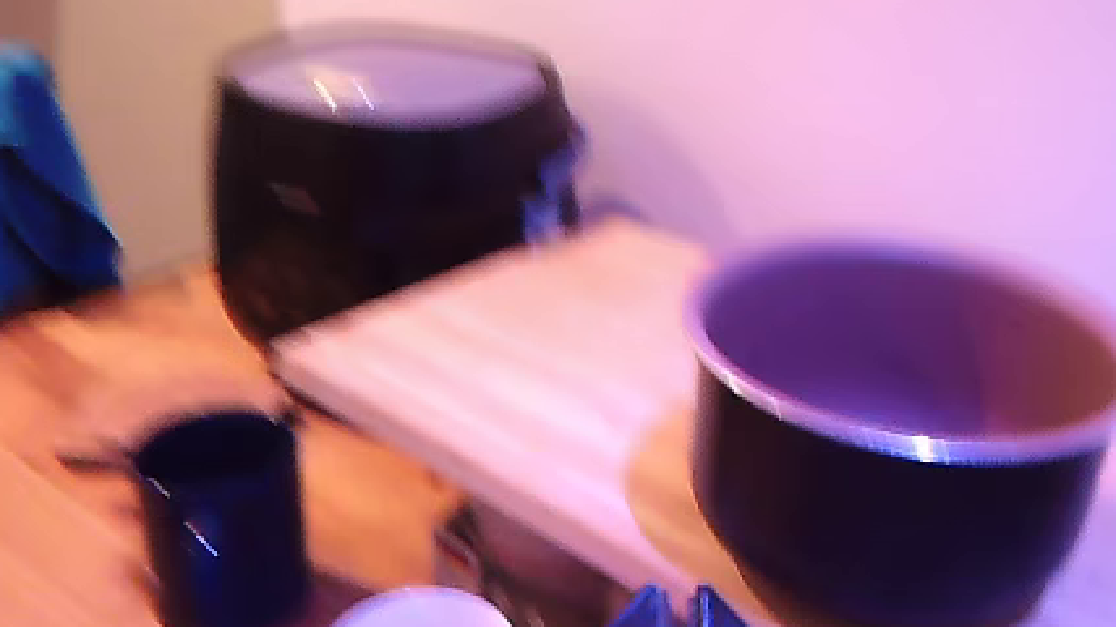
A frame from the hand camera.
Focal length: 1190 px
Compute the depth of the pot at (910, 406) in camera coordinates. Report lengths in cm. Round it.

About 56 cm

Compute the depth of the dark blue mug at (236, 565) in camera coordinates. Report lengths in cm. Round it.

About 61 cm

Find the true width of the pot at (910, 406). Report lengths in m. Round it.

About 0.15 m

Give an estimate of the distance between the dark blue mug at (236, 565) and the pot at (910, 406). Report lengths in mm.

About 346 mm

